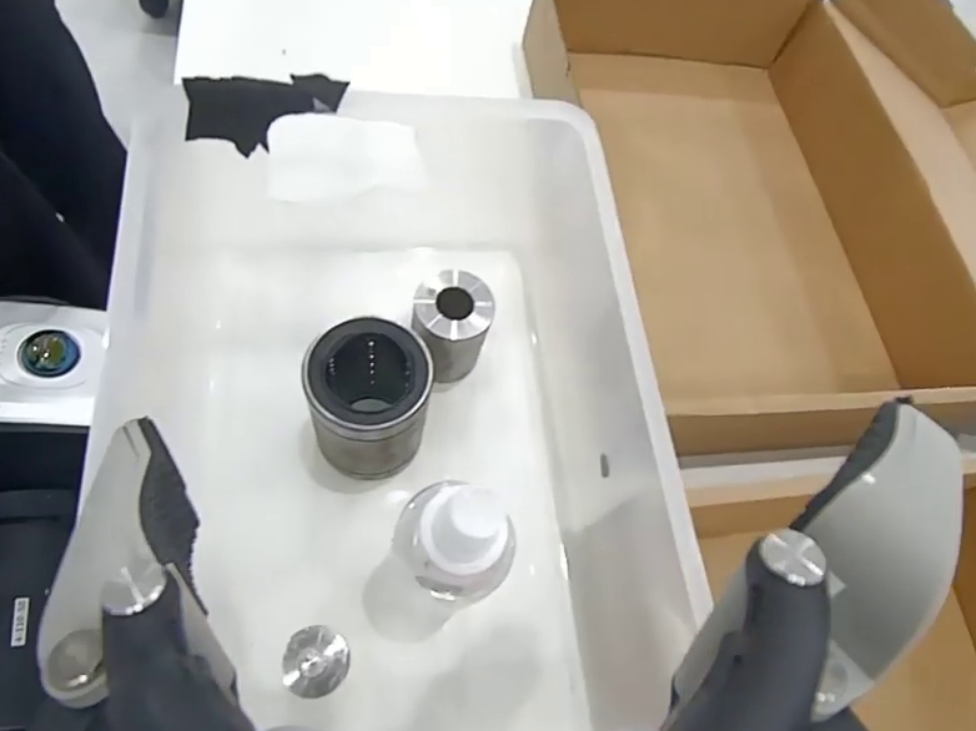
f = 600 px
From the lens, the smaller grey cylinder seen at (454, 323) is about 275 mm away.
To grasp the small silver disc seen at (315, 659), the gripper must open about 24 mm.
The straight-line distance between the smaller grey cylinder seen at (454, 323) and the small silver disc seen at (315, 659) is 148 mm.
